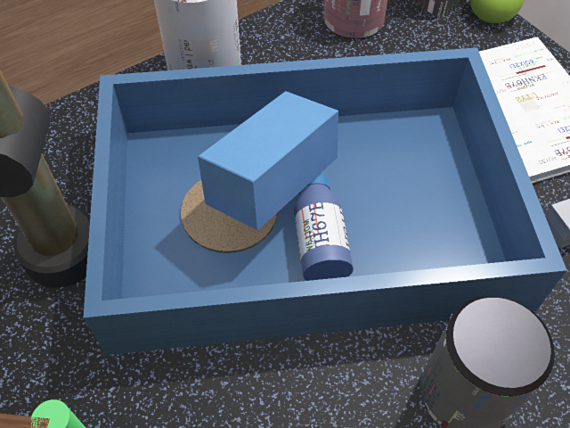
The distance from the camera to the block at (269, 159) is 54.1 cm.
Ranking the can at (486, 364) and the bottle at (321, 233) by depth, the farther comes out as the bottle.
The point at (534, 15) sits 116.2 cm from the camera.
Comparing how far the point at (423, 405) and the point at (446, 77) are from the camera, the nearer is the point at (423, 405).
